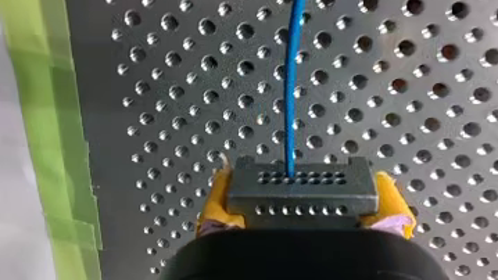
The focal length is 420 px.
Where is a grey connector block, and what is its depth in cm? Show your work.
Location: (319, 200)
Endpoints: (229, 192), (376, 192)
Span in pixels = 376 - 229 = 147 px
Real span ≈ 4.0 cm
Distance from the camera = focal length * real span / span in pixels = 420 * 4.0 / 147 = 11.4 cm
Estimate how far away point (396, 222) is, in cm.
11.2
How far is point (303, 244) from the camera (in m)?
0.080
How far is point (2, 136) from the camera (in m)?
0.276
